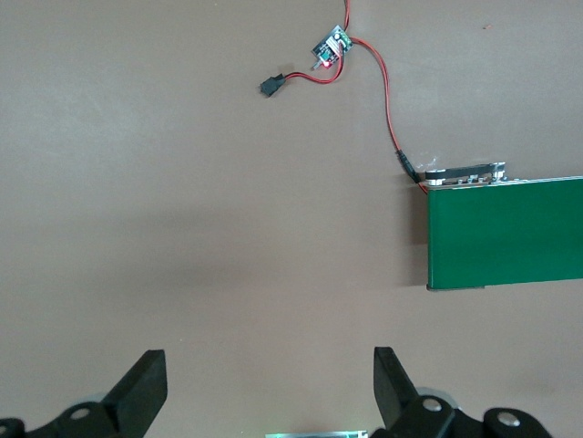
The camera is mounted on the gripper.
The straight-line distance between the gripper tips and the black connector located at (274, 82) is 44.6 cm.
